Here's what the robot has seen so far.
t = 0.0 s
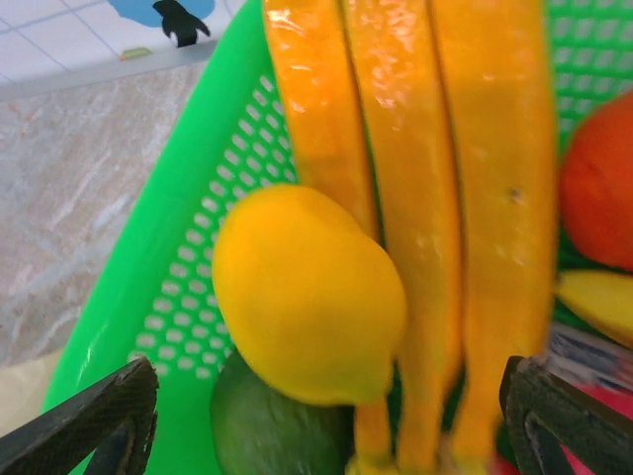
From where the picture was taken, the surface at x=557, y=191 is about 148 mm away.
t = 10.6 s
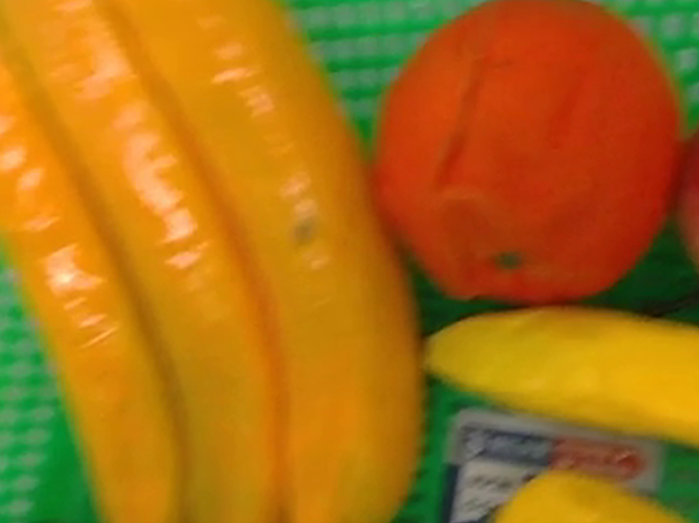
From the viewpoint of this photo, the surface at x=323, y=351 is 220 mm away.
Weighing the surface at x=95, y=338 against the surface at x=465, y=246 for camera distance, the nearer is the surface at x=465, y=246.
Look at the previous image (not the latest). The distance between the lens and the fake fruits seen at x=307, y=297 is 117 mm.
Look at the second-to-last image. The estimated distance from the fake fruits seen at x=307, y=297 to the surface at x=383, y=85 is 85 mm.
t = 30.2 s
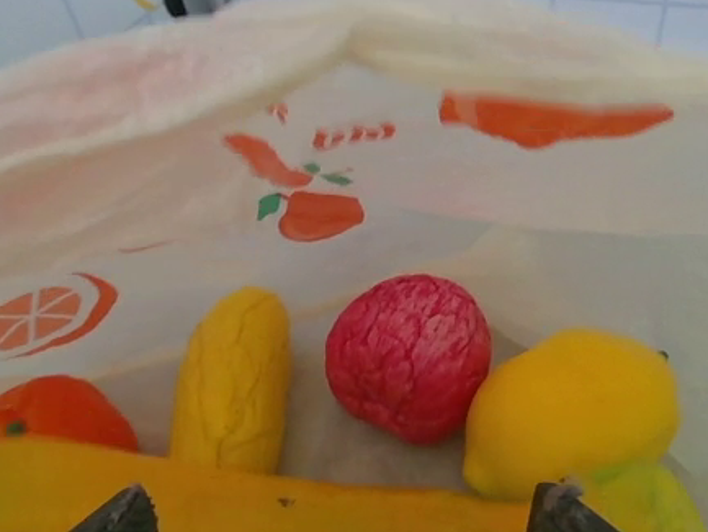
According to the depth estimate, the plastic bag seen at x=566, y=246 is 354 mm from the camera.
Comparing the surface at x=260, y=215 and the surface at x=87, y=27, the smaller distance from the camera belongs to the surface at x=260, y=215.
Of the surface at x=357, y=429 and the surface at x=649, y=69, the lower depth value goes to the surface at x=357, y=429.
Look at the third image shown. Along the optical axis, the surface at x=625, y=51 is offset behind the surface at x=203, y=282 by 96 mm.
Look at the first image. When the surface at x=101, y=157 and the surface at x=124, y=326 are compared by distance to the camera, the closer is the surface at x=124, y=326.
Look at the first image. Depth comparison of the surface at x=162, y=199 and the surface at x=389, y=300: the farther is the surface at x=162, y=199.
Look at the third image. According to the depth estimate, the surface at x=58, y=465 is 225 mm from the camera.
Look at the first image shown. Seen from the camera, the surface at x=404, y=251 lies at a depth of 168 mm.
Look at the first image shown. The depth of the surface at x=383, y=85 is 145 mm.
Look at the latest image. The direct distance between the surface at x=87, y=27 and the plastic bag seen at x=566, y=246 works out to 452 mm.
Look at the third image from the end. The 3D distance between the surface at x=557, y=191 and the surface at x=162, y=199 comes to 151 mm.
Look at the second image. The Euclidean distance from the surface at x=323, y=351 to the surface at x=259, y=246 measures 32 mm.
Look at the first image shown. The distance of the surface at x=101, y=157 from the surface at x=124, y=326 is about 219 mm.
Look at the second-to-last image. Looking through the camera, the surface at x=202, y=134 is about 217 mm away.
